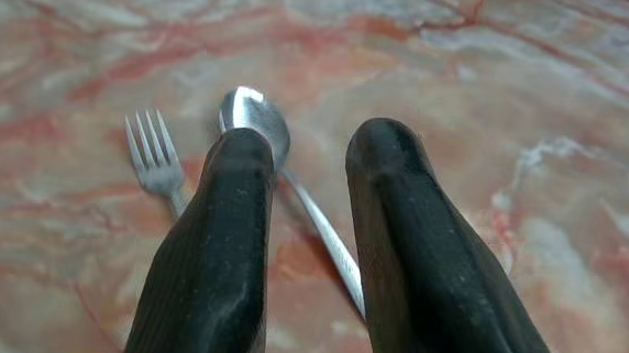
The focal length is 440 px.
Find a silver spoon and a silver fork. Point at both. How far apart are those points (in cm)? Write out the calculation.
Silver spoon: pixel (246, 109), depth ≈ 26.3 cm
Silver fork: pixel (158, 169), depth ≈ 24.4 cm
Offset across the image ≈ 5.8 cm
Depth offset = 26.3 - 24.4 = 1.9 cm
Total distance = √(offset across the image² + depth offset²) = √(5.8² + 1.9²) = 6.1 cm
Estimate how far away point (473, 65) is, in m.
0.390
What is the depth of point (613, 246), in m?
0.248
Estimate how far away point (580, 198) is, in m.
0.275
